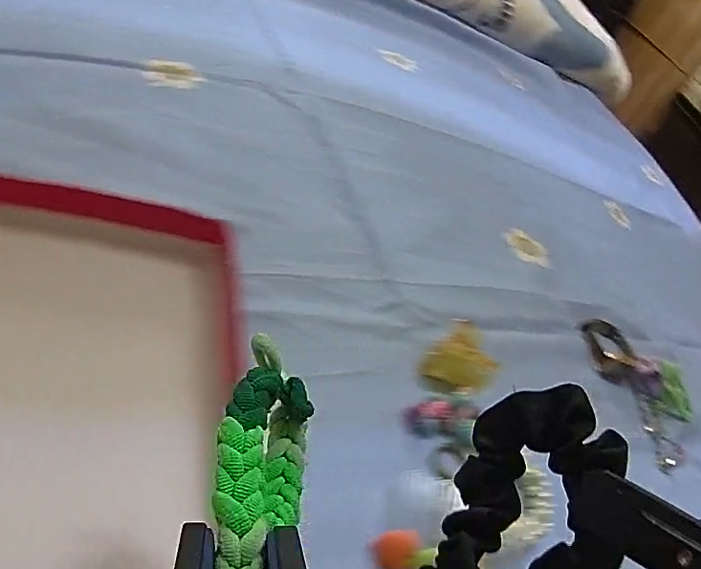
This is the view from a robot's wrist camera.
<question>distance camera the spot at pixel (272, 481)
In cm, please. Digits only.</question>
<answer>13.1</answer>
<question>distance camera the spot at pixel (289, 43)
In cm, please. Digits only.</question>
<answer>58.2</answer>
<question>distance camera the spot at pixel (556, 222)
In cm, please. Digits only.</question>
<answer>60.1</answer>
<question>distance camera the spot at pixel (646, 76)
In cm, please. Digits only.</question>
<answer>202.0</answer>
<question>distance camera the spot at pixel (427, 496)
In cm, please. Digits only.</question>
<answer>27.9</answer>
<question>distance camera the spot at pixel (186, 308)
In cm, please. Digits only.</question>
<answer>28.6</answer>
